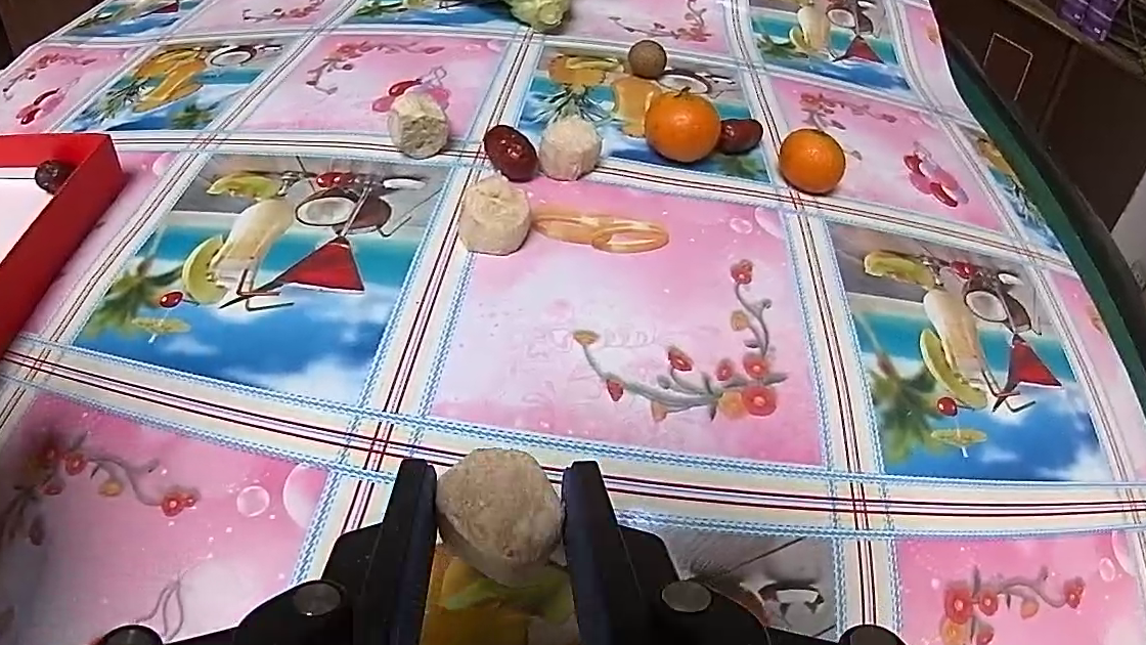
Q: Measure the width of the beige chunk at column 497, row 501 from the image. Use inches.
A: About 0.9in
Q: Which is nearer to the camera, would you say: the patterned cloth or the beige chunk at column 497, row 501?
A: The beige chunk
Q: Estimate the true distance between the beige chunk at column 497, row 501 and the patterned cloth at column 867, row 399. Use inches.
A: About 5.7in
